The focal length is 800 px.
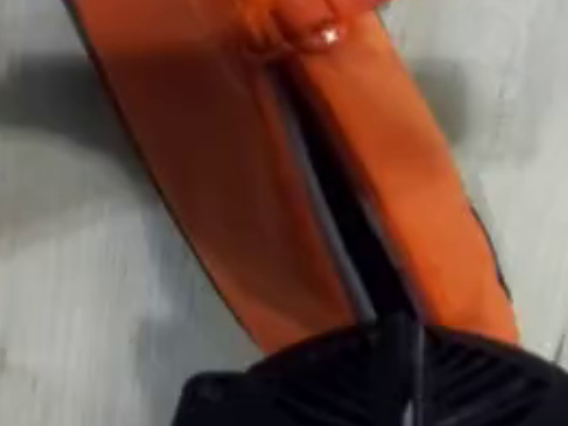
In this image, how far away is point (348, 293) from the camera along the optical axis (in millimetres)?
211

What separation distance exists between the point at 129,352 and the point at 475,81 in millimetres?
161

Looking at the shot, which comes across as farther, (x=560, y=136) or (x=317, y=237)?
(x=560, y=136)

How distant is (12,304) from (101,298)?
29 millimetres

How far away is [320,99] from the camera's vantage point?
20.4 centimetres

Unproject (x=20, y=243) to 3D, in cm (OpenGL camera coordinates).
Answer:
(-8.8, -1.1, -28.9)

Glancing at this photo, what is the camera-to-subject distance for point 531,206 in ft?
0.998

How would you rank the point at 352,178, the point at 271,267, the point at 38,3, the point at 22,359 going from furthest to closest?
the point at 22,359
the point at 38,3
the point at 271,267
the point at 352,178

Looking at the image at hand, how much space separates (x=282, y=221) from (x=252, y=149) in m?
0.021

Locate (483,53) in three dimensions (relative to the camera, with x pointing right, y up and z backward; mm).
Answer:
(74, 59, -292)

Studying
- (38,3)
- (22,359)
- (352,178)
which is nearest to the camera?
(352,178)

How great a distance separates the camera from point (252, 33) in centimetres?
20.7

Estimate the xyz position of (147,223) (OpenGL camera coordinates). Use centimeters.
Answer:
(-4.7, -0.4, -29.2)

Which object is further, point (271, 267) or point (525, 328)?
point (525, 328)

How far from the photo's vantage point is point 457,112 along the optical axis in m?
0.295

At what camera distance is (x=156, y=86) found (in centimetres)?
22.9

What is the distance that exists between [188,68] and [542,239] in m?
0.161

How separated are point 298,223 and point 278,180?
13mm

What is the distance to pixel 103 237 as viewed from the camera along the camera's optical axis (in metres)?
0.291

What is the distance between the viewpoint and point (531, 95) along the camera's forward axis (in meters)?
0.296

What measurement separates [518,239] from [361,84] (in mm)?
132

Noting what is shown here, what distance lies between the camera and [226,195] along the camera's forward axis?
0.227m

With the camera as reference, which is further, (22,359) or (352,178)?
(22,359)
